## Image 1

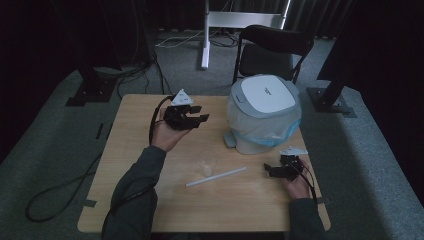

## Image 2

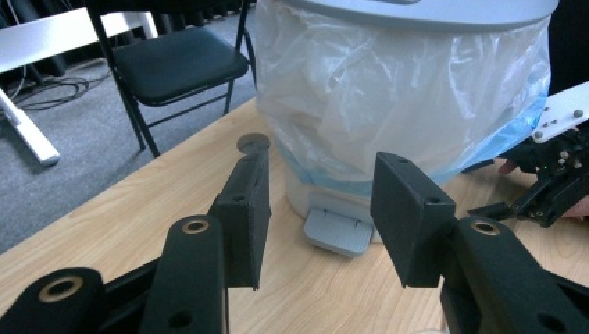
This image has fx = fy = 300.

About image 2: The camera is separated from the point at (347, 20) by sixteen centimetres.
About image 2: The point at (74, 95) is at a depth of one hundred fifty-six centimetres.
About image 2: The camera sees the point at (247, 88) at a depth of one hundred fifty-seven centimetres.
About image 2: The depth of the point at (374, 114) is eighteen centimetres.
